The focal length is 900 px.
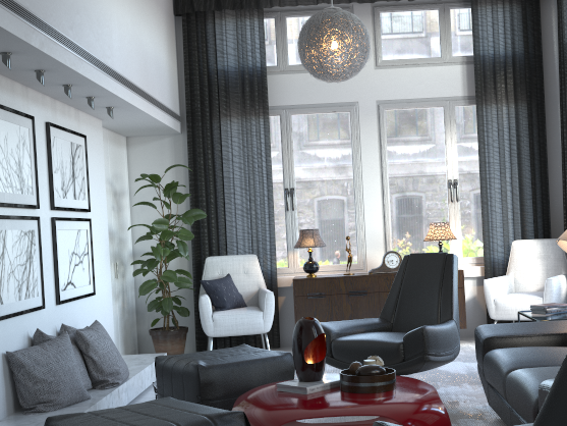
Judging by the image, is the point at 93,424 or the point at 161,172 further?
the point at 161,172

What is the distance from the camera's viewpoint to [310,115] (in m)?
7.87

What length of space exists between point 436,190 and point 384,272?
89 cm

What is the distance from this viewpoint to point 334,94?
7843mm

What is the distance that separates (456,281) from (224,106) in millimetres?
3112

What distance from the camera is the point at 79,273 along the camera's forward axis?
19.4 ft

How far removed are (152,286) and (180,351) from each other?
1.98 ft

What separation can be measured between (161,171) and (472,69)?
112 inches

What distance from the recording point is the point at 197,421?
3.10 m

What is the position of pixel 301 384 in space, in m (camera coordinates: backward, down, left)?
(-3.88, 0.74, -0.08)

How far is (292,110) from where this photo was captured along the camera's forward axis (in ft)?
25.8

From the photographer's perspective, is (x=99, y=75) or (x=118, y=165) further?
(x=118, y=165)

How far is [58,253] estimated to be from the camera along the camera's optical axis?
5513 mm

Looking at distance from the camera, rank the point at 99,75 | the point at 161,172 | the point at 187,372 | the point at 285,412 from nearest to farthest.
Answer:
the point at 285,412
the point at 187,372
the point at 99,75
the point at 161,172

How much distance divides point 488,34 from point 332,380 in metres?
4.62

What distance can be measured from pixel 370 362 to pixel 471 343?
360 centimetres

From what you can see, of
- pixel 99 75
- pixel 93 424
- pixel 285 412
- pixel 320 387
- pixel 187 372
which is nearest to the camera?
pixel 93 424

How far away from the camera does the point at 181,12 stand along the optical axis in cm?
782

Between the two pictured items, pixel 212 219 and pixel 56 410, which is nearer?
pixel 56 410

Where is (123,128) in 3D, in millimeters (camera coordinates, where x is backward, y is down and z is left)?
(-7365, -670, 1275)

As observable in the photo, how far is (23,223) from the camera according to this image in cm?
496

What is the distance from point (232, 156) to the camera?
25.4 ft

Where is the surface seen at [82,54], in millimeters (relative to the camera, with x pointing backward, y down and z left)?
(-5092, -869, 1099)
